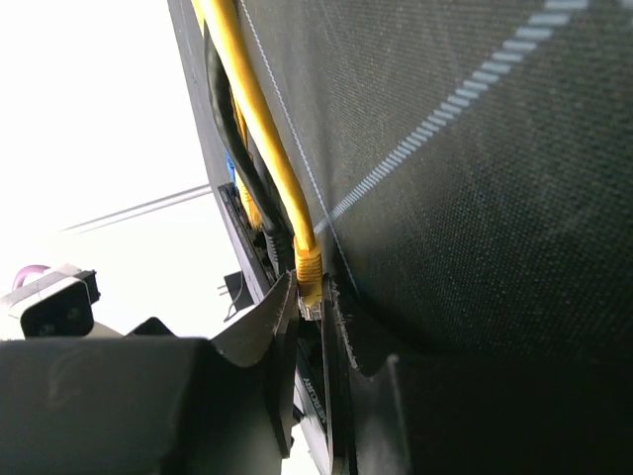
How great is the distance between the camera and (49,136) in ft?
2.041

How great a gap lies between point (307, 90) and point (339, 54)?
0.027 meters

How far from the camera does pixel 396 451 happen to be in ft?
0.111

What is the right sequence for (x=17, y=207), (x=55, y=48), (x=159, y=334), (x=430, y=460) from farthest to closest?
(x=17, y=207) → (x=55, y=48) → (x=159, y=334) → (x=430, y=460)

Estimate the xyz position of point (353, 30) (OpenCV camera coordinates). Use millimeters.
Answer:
(7, -40, 75)

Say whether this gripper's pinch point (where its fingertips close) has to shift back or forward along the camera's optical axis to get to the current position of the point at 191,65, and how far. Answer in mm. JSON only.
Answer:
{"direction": "forward", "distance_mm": 241}

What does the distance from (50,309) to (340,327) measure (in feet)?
0.696

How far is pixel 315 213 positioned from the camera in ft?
0.472

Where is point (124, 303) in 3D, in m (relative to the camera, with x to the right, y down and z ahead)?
(-0.470, 0.160, 0.934)

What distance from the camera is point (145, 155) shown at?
0.781m

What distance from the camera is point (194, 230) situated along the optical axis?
995 mm

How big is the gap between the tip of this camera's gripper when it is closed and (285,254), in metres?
0.019

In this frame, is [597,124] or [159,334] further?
[159,334]

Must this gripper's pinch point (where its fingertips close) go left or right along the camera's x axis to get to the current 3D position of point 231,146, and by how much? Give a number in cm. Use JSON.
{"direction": "left", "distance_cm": 2.7}

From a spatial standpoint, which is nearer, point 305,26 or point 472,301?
point 472,301

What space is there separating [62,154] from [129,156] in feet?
0.376

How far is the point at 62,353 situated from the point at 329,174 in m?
0.091

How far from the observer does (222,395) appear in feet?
0.144

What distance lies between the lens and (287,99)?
12.9 cm

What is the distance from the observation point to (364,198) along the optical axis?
0.098 metres

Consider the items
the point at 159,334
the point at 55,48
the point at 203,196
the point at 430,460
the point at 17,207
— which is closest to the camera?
the point at 430,460

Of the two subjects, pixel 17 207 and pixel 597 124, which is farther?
pixel 17 207

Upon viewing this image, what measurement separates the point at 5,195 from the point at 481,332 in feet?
2.954

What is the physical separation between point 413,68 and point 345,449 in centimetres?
6.7

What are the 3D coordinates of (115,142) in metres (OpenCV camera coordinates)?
(-0.372, -0.173, 0.706)

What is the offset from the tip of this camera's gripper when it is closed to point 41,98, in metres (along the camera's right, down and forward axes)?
(-0.397, -0.218, 0.403)

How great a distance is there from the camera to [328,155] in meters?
0.111
